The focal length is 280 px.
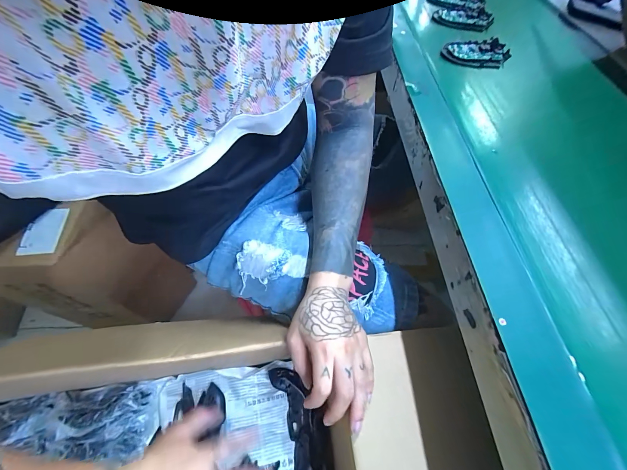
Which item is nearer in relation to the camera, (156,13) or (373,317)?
(156,13)

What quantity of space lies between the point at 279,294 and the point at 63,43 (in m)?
0.313

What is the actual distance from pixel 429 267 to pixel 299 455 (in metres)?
0.847

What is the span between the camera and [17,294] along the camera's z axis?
577 millimetres

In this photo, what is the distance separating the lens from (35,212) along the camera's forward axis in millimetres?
529

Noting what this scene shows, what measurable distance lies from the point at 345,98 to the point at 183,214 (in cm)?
25.2

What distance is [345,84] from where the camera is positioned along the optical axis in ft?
1.019

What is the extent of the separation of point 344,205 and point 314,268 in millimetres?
90

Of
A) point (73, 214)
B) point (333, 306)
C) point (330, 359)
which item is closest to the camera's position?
point (330, 359)

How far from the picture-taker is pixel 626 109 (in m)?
0.469

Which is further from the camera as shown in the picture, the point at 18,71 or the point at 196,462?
the point at 196,462

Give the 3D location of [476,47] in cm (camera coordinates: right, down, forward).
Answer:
(27.1, -31.2, 45.8)

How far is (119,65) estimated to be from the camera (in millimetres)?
161

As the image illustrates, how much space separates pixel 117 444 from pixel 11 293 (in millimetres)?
436

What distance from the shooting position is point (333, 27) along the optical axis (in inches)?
9.50

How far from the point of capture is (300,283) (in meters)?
0.377

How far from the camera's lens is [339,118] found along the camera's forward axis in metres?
0.348

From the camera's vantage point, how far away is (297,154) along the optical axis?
407 millimetres

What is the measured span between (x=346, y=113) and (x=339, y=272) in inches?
7.72

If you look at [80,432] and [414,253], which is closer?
[80,432]

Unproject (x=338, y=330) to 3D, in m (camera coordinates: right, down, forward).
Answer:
(0.027, 0.106, 0.306)

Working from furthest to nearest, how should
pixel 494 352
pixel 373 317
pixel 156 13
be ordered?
pixel 373 317 → pixel 494 352 → pixel 156 13

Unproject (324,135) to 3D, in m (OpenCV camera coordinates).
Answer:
(0.015, -0.132, 0.367)
